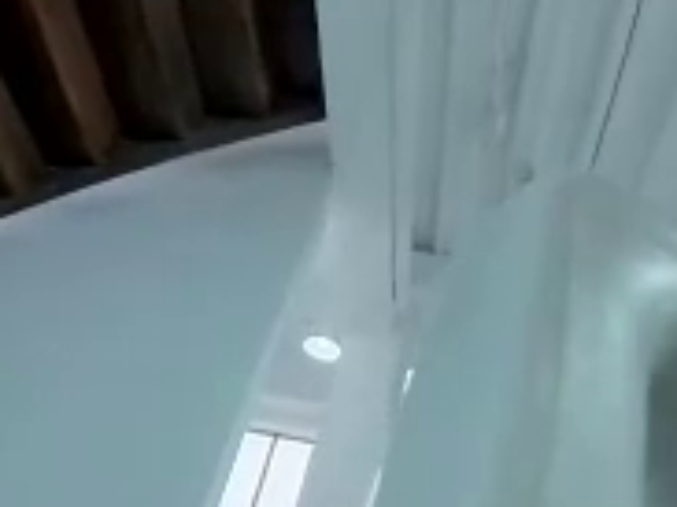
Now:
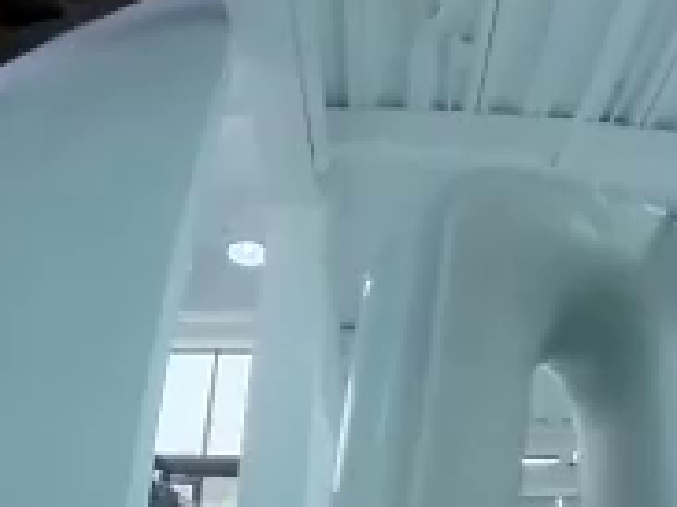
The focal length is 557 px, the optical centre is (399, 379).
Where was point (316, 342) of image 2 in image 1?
[370, 466]
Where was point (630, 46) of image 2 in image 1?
out of view
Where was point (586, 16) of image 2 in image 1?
[673, 196]
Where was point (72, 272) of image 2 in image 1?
[147, 397]
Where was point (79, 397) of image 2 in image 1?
out of view
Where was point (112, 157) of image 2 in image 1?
[203, 289]
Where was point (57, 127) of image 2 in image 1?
[157, 247]
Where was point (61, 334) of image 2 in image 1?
[127, 457]
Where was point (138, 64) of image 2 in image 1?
[241, 197]
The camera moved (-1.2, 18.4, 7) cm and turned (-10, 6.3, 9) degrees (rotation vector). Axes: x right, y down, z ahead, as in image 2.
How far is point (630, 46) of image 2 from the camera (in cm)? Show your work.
In image 1: out of view, so can't triangulate
Depth ≈ 193.7 cm
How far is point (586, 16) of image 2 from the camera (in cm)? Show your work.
In image 1: (673, 196)
Lens distortion: too large to triangulate
Depth ≈ 183.0 cm
